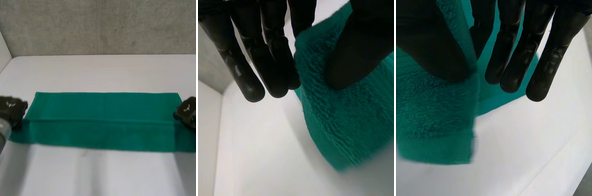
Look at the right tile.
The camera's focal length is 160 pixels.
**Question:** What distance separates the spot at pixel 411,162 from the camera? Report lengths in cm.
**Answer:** Roughly 17.1cm.

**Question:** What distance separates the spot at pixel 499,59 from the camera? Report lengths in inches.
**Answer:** Somewhere near 5.2in.

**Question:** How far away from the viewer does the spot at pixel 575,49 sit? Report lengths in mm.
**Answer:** That's 521mm.

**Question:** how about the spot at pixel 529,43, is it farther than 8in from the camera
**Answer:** nope

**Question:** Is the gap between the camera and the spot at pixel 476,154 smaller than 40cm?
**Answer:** yep

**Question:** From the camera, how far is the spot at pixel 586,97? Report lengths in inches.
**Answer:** Depth: 21.0in.

